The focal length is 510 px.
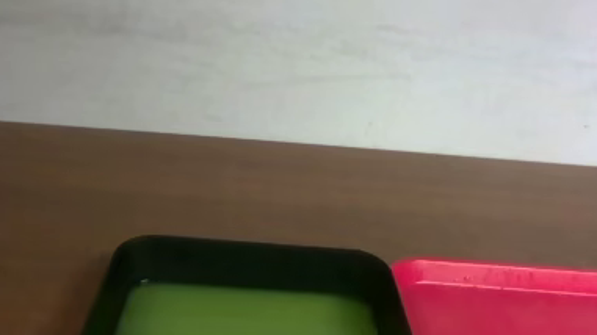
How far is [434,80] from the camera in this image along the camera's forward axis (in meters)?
0.615

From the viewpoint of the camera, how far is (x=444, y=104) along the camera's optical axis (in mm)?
630

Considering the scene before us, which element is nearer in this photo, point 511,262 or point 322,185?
point 511,262

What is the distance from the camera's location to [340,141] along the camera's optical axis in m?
0.643

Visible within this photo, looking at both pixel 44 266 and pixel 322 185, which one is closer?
pixel 44 266

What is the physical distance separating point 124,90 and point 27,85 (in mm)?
115

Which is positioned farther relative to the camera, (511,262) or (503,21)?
(503,21)

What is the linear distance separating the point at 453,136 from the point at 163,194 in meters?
0.367

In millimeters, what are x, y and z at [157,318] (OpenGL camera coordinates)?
(-94, -101, -326)

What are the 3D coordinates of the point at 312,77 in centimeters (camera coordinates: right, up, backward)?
(1.5, 10.4, -60.3)

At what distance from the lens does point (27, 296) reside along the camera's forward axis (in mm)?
338

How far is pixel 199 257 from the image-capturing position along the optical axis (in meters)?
0.358

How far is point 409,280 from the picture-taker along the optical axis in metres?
0.398

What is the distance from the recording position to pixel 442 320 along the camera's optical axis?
0.367 meters

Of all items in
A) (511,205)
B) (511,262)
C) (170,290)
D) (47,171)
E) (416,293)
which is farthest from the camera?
(511,205)

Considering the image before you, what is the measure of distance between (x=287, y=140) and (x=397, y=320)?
13.83 inches

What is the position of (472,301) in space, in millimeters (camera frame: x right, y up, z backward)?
(132, -103, -391)

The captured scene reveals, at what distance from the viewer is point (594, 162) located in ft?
2.228

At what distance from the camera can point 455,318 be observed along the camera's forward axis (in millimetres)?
371

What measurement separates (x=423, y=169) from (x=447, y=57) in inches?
5.15

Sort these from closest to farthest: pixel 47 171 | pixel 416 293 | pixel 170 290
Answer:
pixel 170 290, pixel 416 293, pixel 47 171

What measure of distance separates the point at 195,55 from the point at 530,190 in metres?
0.410

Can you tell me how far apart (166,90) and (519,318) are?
436 mm
